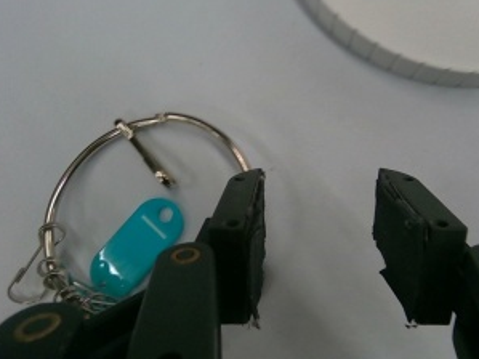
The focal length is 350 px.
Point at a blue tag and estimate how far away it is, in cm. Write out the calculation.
Location: (148, 233)
Edges: (99, 289), (175, 204)
Span in pixels = √((175 − 99)² + (289 − 204)²) = 114 px
Actual span ≈ 4.6 cm
Distance from the camera = focal length × actual span ÷ span in pixels = 350 × 4.6 ÷ 114 = 14.1 cm
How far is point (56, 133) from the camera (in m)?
0.155
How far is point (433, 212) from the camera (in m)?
0.077
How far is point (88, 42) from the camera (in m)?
0.157
